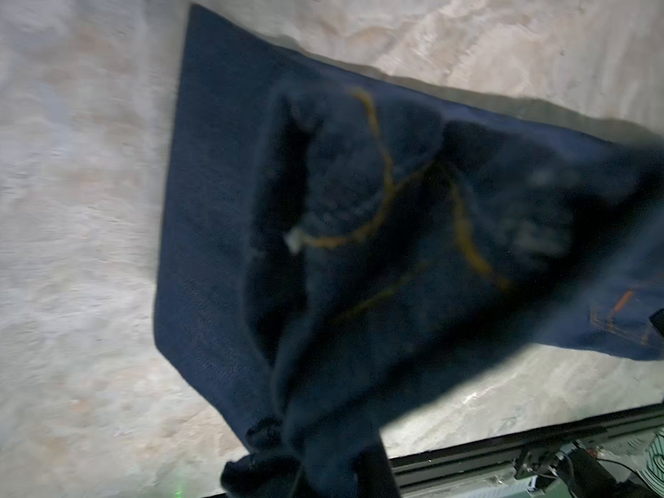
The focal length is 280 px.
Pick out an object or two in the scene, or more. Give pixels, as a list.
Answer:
- bunched denim (380,194)

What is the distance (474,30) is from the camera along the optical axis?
21.4cm

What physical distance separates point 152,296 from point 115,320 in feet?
0.11

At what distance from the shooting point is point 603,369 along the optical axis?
0.43m

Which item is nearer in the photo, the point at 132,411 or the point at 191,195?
the point at 191,195

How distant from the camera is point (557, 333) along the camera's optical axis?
353 millimetres

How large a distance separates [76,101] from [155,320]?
147mm

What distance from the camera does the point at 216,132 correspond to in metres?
0.19

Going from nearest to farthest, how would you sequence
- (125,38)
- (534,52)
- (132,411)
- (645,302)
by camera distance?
(125,38)
(534,52)
(132,411)
(645,302)

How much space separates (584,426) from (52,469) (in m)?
0.74

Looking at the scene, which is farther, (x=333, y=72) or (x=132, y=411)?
(x=132, y=411)

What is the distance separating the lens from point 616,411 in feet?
1.60

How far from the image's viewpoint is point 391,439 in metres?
0.35

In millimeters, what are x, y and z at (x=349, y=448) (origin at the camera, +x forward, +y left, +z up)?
(72, -5, -49)

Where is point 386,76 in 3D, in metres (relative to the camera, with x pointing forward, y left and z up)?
(0.210, -0.042, 0.121)

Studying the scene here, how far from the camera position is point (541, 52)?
0.762ft

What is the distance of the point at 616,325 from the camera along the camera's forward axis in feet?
1.22

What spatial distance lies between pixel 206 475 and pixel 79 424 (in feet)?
0.43
